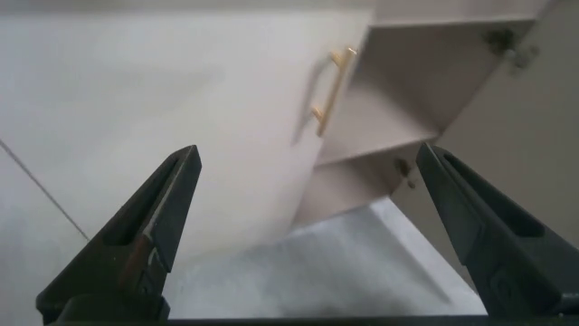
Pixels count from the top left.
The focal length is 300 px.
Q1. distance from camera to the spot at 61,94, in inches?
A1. 8.9 in

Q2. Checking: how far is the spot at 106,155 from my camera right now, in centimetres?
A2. 29.6 cm

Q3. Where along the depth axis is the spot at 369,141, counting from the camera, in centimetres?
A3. 65.0 cm

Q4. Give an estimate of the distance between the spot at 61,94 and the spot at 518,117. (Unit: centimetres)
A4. 71.0 cm

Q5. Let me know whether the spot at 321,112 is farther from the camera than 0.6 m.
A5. nope

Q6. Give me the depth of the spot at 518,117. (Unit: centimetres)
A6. 56.3 cm

